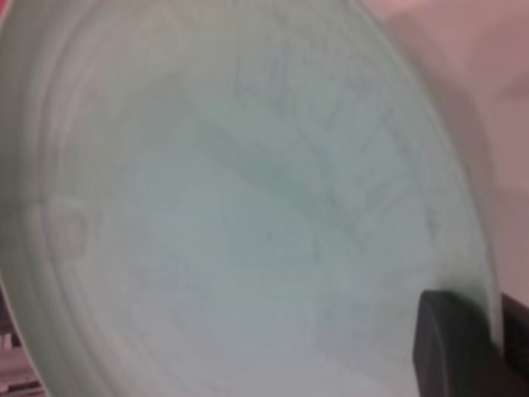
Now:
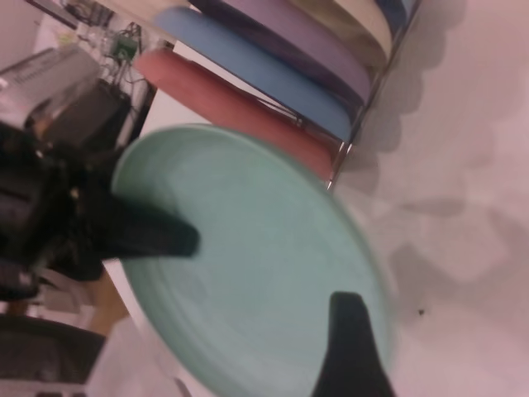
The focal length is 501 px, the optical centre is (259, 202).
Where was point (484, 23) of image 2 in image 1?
out of view
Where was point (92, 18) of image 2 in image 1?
out of view
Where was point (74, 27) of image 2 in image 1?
out of view
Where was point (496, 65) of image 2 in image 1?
out of view
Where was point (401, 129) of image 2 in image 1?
out of view
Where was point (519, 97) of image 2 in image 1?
out of view
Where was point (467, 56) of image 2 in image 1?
out of view
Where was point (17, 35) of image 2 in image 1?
out of view
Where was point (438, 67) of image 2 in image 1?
out of view
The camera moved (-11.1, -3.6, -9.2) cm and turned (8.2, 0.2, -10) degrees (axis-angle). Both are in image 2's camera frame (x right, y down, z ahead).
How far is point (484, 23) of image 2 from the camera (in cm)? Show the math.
Match in image 1: out of view, so can't triangulate
Depth by eye ≈ 38.3 cm
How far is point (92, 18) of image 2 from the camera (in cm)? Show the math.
Match in image 1: out of view, so can't triangulate
Depth by eye ≈ 231.8 cm
